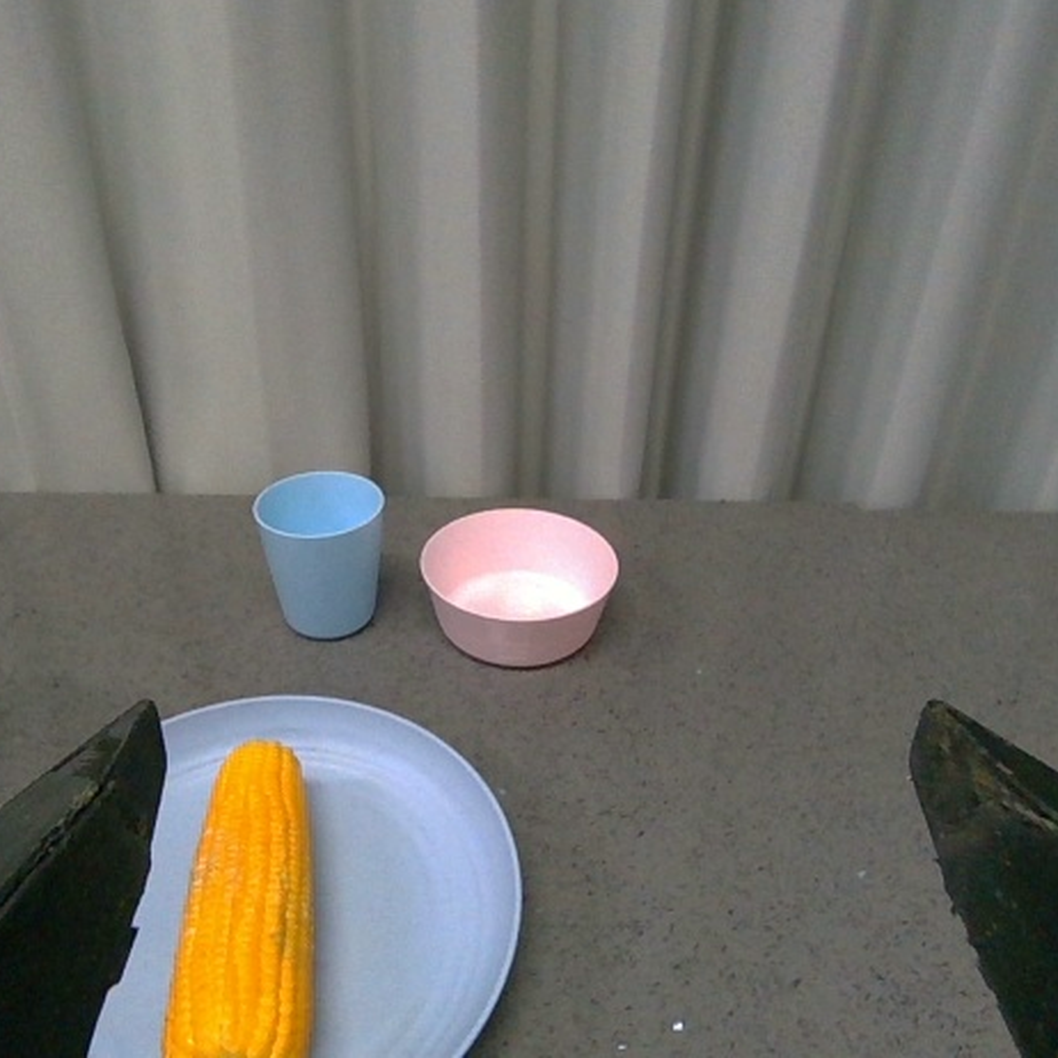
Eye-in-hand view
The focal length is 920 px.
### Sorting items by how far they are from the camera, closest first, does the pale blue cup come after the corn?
yes

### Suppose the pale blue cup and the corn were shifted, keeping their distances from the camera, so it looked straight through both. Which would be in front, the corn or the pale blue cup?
the corn

